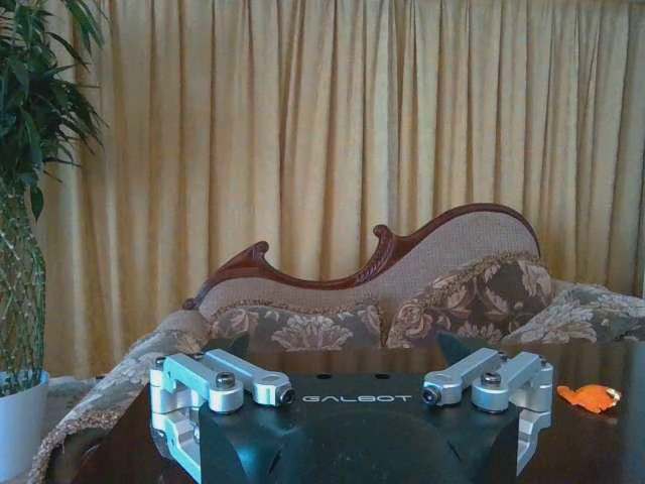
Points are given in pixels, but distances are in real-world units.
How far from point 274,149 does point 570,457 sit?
208.0 centimetres

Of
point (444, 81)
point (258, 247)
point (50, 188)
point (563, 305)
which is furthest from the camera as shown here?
point (444, 81)

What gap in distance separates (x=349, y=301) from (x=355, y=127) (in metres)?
1.088

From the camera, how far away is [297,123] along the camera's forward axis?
90.14 inches

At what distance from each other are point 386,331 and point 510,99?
5.655 feet

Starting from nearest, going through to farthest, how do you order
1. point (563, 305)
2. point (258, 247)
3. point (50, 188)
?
point (563, 305) → point (258, 247) → point (50, 188)

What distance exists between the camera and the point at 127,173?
217.6 centimetres

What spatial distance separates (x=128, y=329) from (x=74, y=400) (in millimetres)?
450

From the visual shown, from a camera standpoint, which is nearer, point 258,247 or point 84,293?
point 258,247

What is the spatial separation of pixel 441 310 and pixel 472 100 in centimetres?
147.5

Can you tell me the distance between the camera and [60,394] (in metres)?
2.176

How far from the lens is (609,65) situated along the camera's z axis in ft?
8.231

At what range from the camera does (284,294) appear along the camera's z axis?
1750 millimetres

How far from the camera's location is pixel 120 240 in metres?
2.181

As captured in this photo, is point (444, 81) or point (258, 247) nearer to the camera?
point (258, 247)

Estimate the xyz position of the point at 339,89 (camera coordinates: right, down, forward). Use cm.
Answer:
(8.7, -91.3, 229.2)

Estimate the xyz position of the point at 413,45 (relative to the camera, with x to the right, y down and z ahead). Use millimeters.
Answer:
(530, -1190, 2335)

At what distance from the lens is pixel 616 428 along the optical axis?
1.412 ft

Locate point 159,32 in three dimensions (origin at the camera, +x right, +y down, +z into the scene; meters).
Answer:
(-0.889, -1.160, 2.133)

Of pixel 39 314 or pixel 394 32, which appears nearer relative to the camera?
pixel 39 314

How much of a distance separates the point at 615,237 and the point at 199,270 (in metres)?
2.668

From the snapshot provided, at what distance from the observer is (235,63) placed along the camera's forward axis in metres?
2.209

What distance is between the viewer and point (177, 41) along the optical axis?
2149 millimetres
